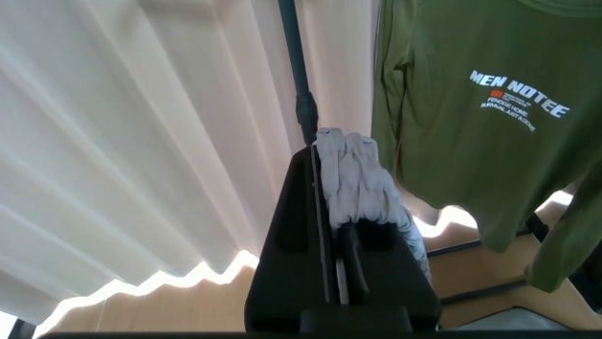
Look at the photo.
hey which is further back, the spot at pixel (394, 122) or the spot at pixel (412, 57)
1: the spot at pixel (394, 122) 2: the spot at pixel (412, 57)

1

Out of the spot at pixel (13, 273) and the spot at pixel (522, 167), which one is the farther away?
1: the spot at pixel (13, 273) 2: the spot at pixel (522, 167)

1

How far back from the lens is the spot at pixel (221, 180)?
1: 781 millimetres 2: 1367 millimetres

1

What distance separates the spot at pixel (481, 52) from the spot at pixel (221, 180)?
1: 924 millimetres 2: 603 millimetres

2

Report the depth value at the spot at pixel (106, 25).
1: 755 millimetres 2: 479 millimetres 3: 1188 millimetres 4: 304 millimetres

2

Find the distance between the spot at pixel (481, 52) and the camera.
1: 1260 millimetres 2: 421 millimetres 3: 729 millimetres 4: 244 millimetres

2

Estimate the real-world distance between the spot at pixel (13, 273) and the spot at pixel (522, 167).
1: 867 millimetres 2: 2405 millimetres 3: 4007 millimetres 4: 1444 millimetres

4

